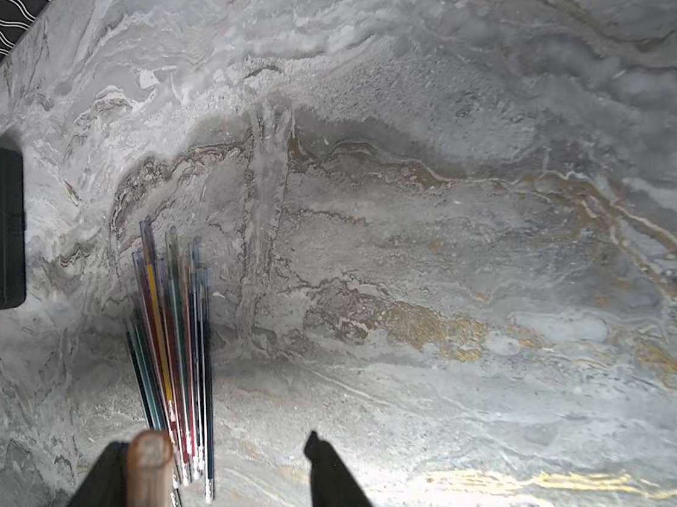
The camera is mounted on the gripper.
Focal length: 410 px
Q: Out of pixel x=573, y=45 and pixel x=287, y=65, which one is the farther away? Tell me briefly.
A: Pixel x=287, y=65 is the farther one.
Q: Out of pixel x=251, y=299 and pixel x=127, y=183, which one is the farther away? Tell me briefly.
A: Pixel x=127, y=183 is the farther one.
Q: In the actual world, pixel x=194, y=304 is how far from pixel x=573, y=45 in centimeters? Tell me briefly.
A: Around 32.0 cm, point to point.
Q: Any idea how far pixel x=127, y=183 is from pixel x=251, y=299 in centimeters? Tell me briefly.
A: Around 21.4 cm, point to point.
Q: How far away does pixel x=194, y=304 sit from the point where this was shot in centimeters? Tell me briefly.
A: 36.7 cm.
